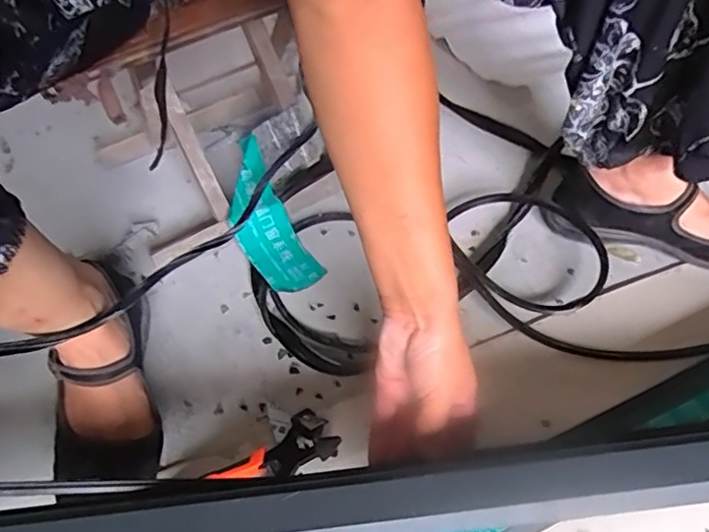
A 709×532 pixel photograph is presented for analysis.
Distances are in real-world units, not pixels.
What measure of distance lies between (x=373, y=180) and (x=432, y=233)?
0.180ft

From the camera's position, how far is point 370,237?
0.417 meters

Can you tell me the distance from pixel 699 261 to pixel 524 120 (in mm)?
298

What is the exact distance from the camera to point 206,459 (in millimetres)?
526

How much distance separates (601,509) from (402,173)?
249 millimetres

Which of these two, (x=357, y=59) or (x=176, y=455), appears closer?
(x=357, y=59)

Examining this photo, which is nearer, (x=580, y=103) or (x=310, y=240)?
(x=580, y=103)

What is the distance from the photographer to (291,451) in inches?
19.83

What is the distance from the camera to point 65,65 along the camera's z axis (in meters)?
0.387

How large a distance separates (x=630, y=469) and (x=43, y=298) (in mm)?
424

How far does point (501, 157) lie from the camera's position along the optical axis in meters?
0.769

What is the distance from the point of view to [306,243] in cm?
68.6

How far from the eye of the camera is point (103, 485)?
1.277ft

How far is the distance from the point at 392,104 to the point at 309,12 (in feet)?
0.244

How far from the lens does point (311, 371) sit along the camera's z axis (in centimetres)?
58.1

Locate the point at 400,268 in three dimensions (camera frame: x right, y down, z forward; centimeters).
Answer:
(3.2, 0.3, 41.3)

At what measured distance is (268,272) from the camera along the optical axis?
0.649 meters

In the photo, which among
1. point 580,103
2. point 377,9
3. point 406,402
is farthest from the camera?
point 580,103

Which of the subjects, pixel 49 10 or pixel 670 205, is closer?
pixel 49 10

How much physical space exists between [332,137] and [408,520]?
10.08 inches

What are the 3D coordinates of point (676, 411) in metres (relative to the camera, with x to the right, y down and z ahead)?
(0.258, 0.117, 0.467)

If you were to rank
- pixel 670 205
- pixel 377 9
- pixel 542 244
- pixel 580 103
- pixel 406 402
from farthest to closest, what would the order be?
pixel 542 244 > pixel 670 205 > pixel 580 103 > pixel 406 402 > pixel 377 9

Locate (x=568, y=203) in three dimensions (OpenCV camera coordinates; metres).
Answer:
(0.235, -0.068, 0.652)
